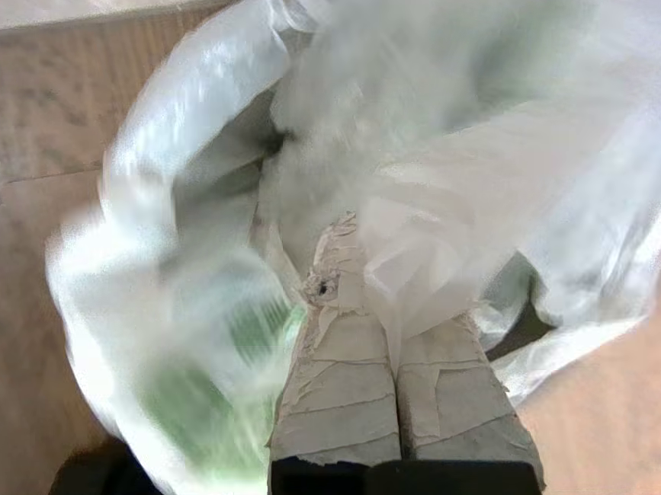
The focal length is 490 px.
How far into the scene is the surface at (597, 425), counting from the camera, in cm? 60.9 centimetres
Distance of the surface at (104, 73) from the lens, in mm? 452 millimetres
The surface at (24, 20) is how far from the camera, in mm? 436 millimetres
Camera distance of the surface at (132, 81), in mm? 456 millimetres
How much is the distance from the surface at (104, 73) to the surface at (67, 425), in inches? 15.8 inches
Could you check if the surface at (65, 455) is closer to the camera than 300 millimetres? no
